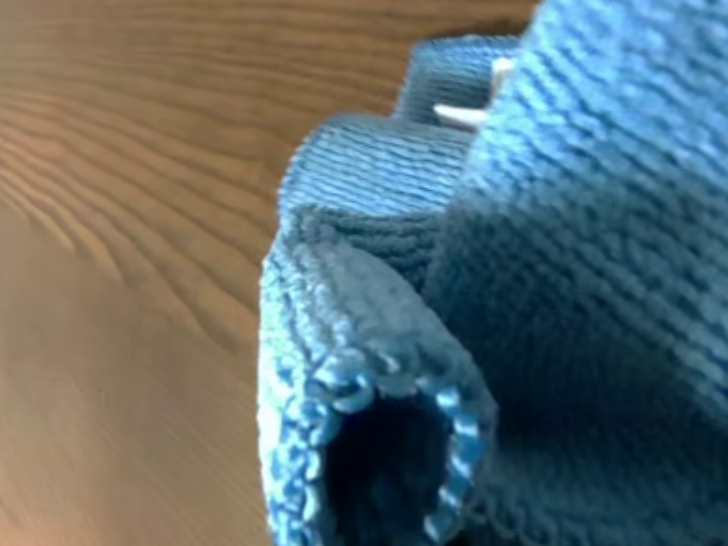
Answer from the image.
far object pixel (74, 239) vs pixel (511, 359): pixel (74, 239)
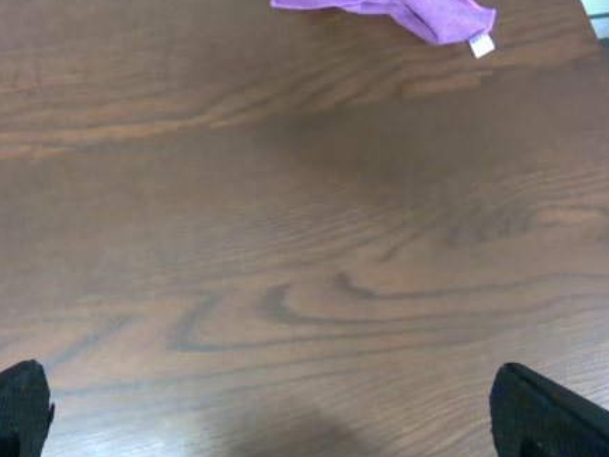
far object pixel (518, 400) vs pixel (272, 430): pixel (272, 430)
